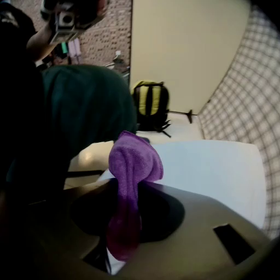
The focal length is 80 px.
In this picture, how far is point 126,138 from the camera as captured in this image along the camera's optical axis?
0.115m

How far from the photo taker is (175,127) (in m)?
0.847

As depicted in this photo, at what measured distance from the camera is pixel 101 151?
620 mm

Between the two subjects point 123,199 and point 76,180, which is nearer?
point 123,199

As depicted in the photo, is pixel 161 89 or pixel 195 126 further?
pixel 195 126

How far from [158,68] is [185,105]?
0.508 meters

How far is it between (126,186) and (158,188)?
0.040m

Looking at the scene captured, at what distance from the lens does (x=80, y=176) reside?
1.492 ft

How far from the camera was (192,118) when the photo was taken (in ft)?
3.115

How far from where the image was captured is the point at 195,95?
0.727 meters

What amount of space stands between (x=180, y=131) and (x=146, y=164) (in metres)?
0.837

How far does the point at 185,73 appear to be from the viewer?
548 mm

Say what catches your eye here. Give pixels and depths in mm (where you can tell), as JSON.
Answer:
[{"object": "cloth", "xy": [134, 162], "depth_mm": 103}, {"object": "toilet lid", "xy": [213, 169]}]

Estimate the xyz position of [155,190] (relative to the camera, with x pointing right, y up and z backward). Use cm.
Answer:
(1.6, -5.0, -7.4)

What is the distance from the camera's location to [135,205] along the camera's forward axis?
0.304 ft

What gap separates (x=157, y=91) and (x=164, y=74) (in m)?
0.287

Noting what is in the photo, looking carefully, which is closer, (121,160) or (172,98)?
(121,160)

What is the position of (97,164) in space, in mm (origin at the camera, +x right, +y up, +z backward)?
(-323, -188, -564)
